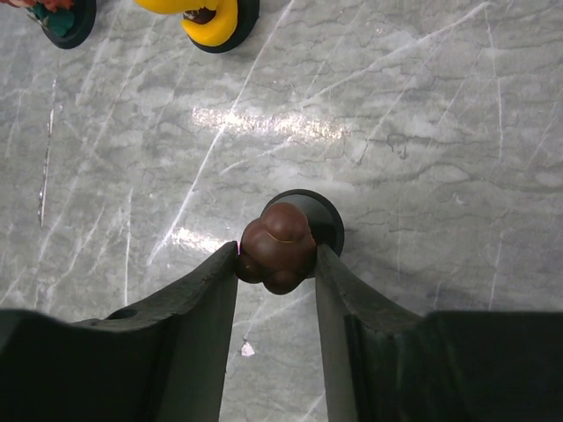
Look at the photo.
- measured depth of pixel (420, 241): 16cm
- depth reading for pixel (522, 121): 15cm
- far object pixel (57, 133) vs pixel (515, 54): pixel (57, 133)
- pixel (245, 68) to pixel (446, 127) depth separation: 3cm
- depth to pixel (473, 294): 16cm
